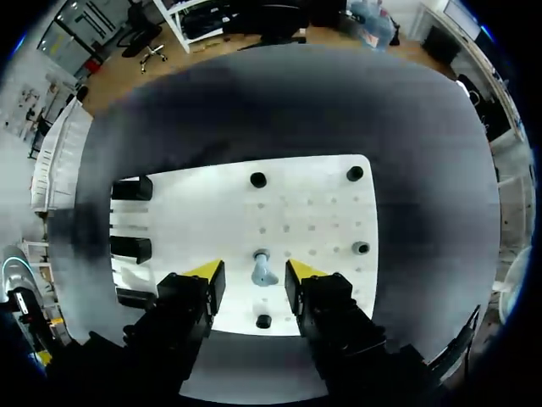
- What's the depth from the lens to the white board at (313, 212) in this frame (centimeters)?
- 14 cm
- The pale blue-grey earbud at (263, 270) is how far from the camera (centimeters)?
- 11 cm
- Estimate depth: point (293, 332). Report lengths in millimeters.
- 125 mm
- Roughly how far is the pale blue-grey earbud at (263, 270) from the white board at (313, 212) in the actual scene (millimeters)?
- 61 mm
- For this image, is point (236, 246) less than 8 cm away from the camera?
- No
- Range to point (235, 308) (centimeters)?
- 14 cm
